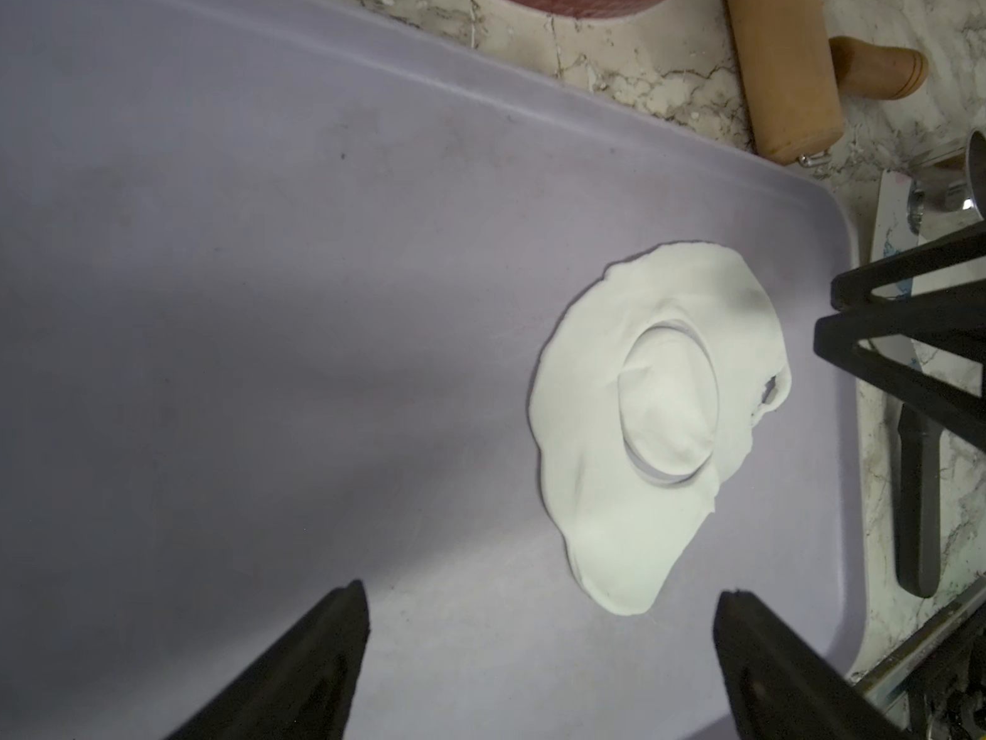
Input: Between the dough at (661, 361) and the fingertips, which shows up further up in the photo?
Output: The dough at (661, 361)
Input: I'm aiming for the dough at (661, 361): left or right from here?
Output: Right
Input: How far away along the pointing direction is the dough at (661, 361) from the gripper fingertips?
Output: 11.4 centimetres
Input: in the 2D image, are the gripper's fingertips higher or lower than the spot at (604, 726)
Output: Higher
